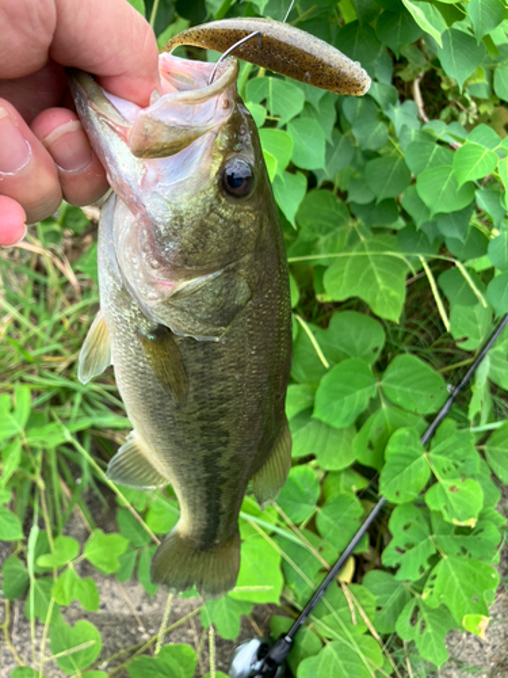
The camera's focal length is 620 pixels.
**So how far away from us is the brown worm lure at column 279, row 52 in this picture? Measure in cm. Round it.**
23 cm

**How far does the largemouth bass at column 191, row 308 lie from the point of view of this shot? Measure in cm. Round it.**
27 cm

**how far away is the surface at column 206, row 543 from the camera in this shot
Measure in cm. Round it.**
37 cm

